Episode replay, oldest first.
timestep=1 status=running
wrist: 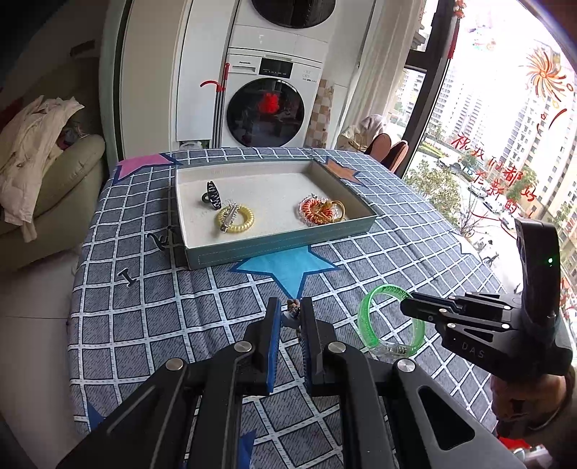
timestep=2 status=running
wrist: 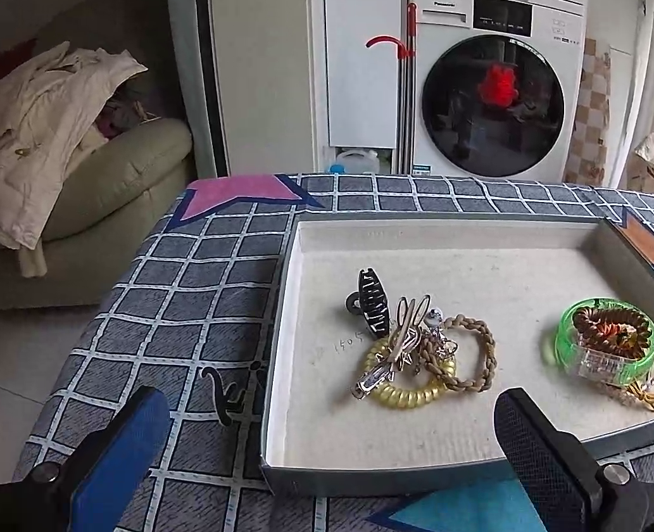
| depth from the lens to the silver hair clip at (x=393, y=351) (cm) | 20.5 |
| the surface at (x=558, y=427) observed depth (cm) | 17.7 |
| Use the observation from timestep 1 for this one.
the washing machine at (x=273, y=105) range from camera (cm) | 115.9 |
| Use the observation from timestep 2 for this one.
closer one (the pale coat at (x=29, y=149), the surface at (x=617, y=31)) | pale coat at (x=29, y=149) |
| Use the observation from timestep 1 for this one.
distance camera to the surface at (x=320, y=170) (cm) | 45.0 |
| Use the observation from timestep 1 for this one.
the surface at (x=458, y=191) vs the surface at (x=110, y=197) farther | surface at (x=458, y=191) |
